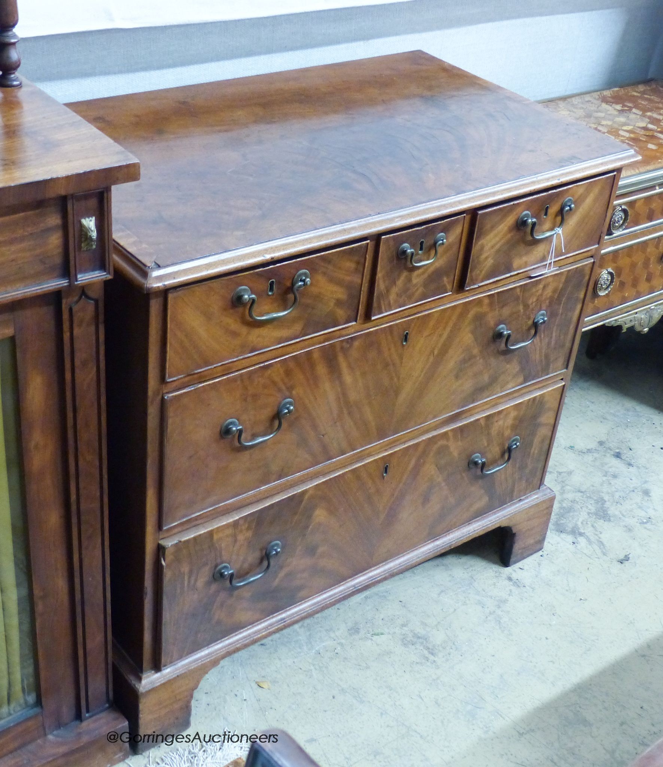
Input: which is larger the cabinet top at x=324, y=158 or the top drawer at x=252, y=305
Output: cabinet top
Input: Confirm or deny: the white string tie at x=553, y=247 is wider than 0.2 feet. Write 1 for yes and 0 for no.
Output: 0
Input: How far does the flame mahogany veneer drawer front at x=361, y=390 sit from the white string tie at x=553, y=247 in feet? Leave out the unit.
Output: 1.4
